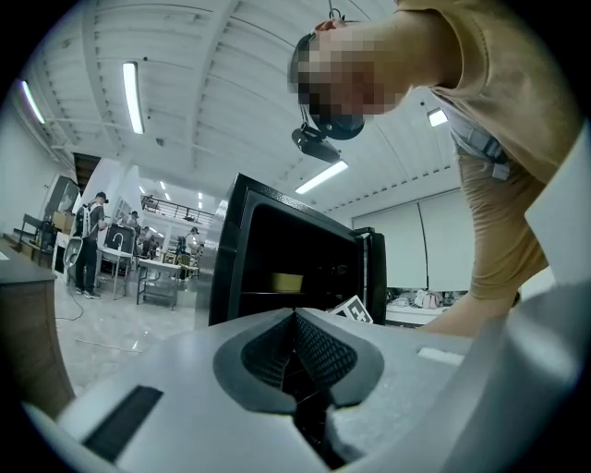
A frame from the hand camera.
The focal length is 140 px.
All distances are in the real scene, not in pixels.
- the point at (199, 171)–the point at (260, 112) distance: 2.1 m.
- camera-to-point at (260, 112) distance: 1.5 m.
- the point at (241, 209) depth: 0.2 m.
- farther from viewpoint the point at (177, 271) vs the point at (237, 168): The point at (237, 168).
- the point at (395, 281) camera range: 2.5 m.
- the point at (395, 281) → the point at (241, 209) length: 3.4 m.
- the point at (199, 171) depth estimate: 2.7 m.
